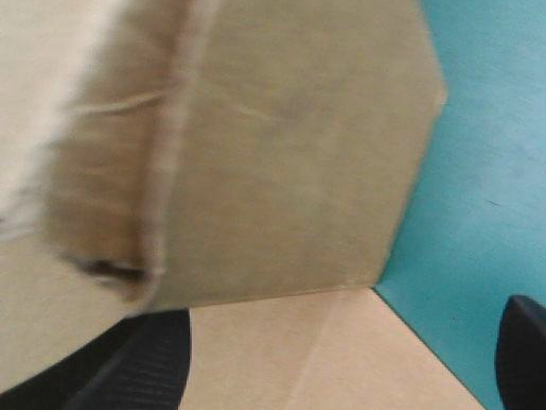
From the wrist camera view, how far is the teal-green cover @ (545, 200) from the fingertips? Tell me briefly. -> approx 14.7 cm
